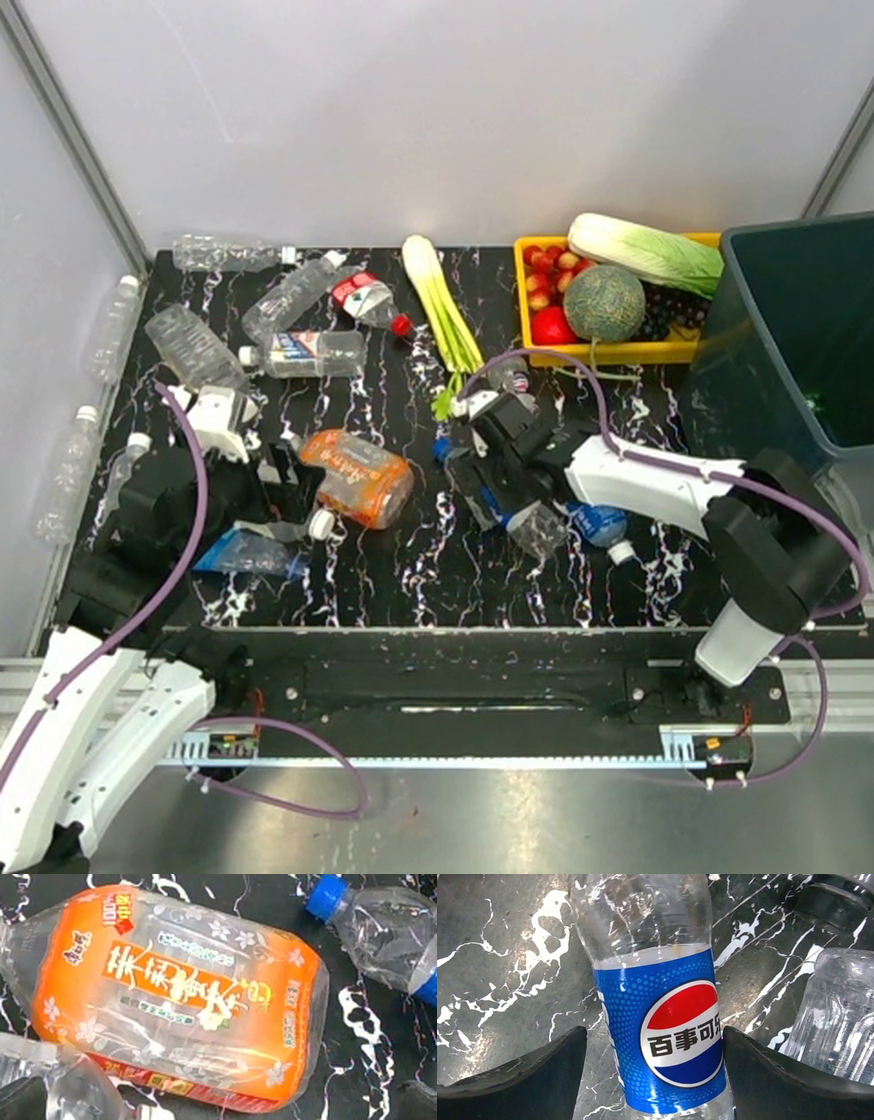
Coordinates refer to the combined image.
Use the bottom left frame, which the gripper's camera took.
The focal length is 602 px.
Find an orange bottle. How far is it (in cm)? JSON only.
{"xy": [169, 1000], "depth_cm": 30.5}
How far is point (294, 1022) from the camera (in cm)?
31.6
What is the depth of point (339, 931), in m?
0.416
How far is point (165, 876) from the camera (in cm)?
41.1
